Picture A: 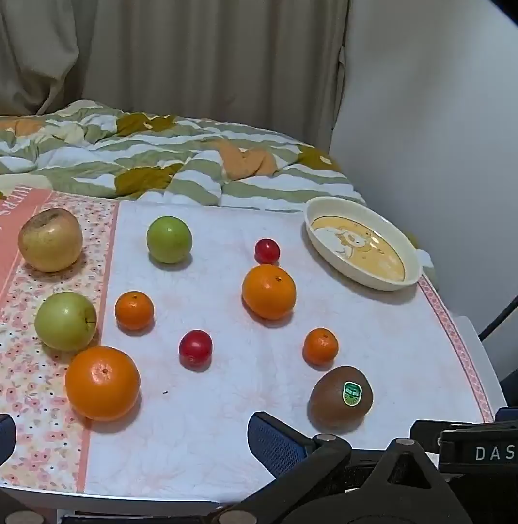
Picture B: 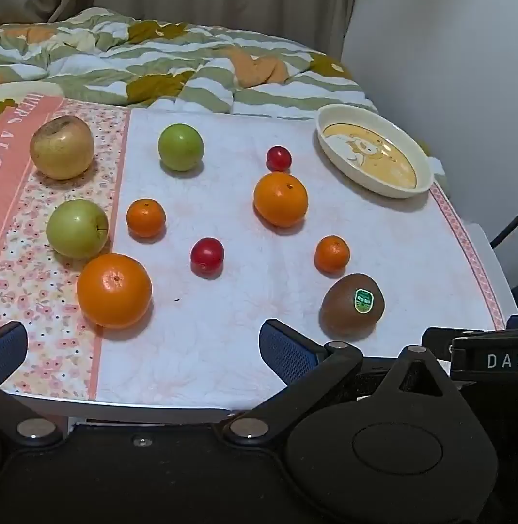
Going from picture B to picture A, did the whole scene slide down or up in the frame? Down
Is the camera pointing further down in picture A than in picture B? No
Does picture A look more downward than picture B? No
